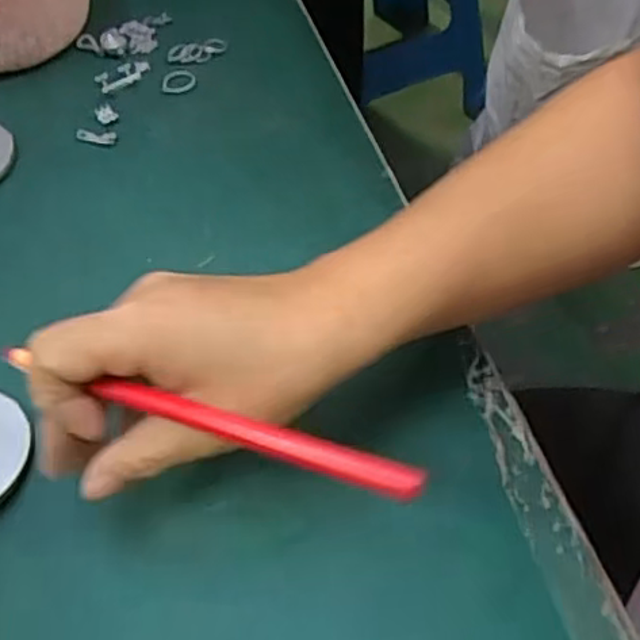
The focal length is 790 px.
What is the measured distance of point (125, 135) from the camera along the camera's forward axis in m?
0.512

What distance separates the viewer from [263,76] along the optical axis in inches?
21.15

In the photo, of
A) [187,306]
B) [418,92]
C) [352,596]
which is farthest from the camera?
[418,92]

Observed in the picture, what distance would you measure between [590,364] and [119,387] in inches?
13.46

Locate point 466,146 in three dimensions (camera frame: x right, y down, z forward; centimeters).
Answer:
(28.9, -34.3, 152.2)

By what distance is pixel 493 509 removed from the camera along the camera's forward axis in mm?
341

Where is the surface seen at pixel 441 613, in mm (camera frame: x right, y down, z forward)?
(48, 113, 324)

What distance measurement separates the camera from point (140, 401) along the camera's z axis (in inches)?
11.81

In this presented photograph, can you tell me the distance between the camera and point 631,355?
1.716 feet

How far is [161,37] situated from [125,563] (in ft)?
1.239

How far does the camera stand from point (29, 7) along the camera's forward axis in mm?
519

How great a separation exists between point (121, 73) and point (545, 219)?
34.4 centimetres

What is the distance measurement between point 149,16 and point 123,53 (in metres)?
0.042

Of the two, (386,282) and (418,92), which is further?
(418,92)

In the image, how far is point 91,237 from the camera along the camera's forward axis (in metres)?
0.467

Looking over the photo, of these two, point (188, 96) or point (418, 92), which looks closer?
point (188, 96)

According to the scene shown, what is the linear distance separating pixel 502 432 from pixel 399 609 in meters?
0.087

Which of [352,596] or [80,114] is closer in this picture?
[352,596]

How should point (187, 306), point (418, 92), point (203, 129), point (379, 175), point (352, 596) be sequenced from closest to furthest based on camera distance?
point (187, 306) → point (352, 596) → point (379, 175) → point (203, 129) → point (418, 92)

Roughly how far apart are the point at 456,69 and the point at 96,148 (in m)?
1.084

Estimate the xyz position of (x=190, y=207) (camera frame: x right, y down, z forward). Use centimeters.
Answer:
(-7.8, -6.9, 48.1)

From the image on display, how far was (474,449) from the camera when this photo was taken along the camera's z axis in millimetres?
357

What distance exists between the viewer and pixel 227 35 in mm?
554
